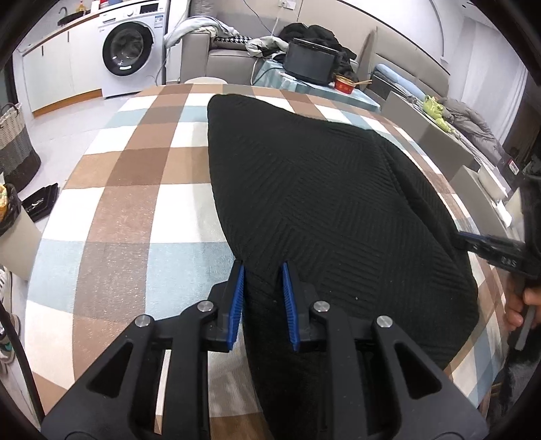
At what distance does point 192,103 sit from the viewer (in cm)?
33.3

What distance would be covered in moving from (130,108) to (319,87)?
3.057ft

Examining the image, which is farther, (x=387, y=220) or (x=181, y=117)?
(x=181, y=117)

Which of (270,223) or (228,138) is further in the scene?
(228,138)

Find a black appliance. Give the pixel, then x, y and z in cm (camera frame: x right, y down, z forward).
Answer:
(309, 63), at (23.2, -75.7, 84.0)

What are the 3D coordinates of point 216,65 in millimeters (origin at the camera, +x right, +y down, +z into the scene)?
(-372, -1151, 1297)

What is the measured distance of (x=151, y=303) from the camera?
129 mm

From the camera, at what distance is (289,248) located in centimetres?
14.2

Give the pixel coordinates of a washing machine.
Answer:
[129,51]

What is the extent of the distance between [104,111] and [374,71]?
333.4cm

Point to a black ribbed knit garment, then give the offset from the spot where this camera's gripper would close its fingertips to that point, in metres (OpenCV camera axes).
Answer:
(321,202), offset (0.051, -0.043, 0.049)

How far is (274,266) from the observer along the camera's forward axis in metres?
0.130

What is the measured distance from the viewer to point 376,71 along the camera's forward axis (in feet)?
6.997

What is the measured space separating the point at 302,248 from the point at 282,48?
171.4 centimetres

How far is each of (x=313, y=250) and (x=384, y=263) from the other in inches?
2.81

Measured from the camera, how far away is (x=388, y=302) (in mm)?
135

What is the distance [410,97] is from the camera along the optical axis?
0.833 metres

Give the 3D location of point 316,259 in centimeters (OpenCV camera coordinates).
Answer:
(3.8, 3.4, 14.3)

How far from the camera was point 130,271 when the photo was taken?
0.456 ft

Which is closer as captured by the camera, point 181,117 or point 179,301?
point 179,301

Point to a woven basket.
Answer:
(16, 145)

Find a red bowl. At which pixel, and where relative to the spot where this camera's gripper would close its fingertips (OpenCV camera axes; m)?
[346, 84], offset (0.468, -0.759, 0.813)

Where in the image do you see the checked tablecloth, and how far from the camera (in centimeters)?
(134, 189), 19.0 centimeters
